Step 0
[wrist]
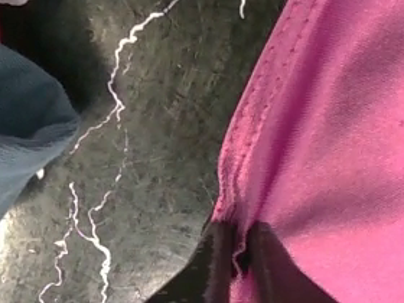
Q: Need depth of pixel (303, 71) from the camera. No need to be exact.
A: 13cm
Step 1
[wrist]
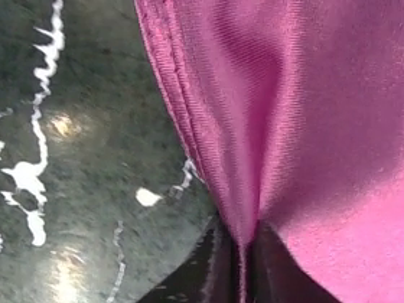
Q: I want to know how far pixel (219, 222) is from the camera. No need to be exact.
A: 14cm
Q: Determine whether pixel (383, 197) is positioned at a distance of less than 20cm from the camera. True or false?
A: true
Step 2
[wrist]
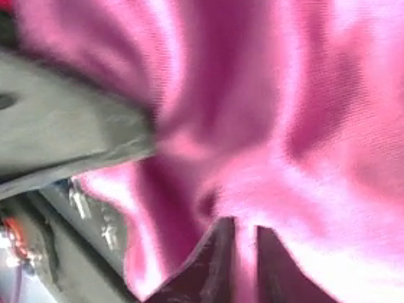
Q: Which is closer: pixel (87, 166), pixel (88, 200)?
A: pixel (87, 166)
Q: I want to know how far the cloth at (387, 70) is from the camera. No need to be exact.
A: 14cm
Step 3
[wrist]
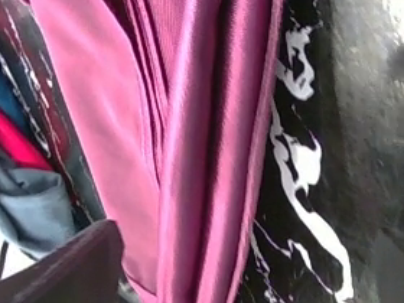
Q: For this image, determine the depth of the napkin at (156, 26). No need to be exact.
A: 20cm
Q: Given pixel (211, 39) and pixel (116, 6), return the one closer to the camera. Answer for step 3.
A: pixel (211, 39)
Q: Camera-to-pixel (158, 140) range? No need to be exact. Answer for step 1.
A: 14cm
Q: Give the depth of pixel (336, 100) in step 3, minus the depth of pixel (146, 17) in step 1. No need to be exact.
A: 2cm
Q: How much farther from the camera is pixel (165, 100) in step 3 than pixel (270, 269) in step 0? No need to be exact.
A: 11cm
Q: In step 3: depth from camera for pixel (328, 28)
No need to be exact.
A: 14cm
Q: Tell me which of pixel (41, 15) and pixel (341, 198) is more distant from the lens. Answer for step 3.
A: pixel (41, 15)
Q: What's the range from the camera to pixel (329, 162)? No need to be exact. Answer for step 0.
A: 14cm
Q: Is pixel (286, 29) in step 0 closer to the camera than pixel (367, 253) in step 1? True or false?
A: true
